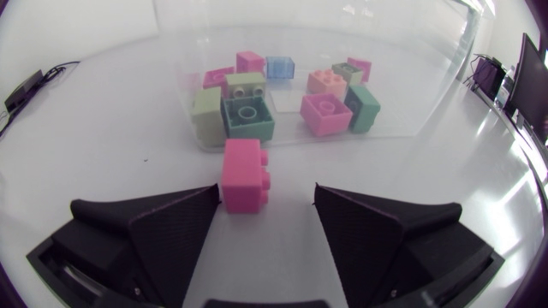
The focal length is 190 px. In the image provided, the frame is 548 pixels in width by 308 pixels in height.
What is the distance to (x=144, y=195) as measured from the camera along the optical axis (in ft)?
0.364

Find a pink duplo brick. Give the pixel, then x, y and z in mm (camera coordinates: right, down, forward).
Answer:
(242, 174), at (-11, 17, 91)

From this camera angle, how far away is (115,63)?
0.975 feet

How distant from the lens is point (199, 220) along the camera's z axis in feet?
0.258

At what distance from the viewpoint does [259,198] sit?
9.7 centimetres

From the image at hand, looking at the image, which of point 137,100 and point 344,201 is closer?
point 344,201

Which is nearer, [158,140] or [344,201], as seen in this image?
[344,201]

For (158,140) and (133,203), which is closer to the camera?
(133,203)

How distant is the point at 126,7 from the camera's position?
1.132 feet

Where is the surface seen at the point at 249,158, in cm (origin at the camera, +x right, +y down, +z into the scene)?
(-0.8, 1.0, 9.6)

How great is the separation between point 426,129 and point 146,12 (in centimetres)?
67.3

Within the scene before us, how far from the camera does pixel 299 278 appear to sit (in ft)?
0.272

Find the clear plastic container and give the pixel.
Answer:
[402,102]

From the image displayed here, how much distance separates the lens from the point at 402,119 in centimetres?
15.0

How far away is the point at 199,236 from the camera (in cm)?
7.9

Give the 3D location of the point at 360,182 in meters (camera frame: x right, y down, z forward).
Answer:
(0.070, 0.032, 0.129)

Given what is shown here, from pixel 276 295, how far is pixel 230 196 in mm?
59

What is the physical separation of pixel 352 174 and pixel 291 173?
47 millimetres

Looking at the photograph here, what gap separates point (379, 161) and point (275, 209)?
0.100m
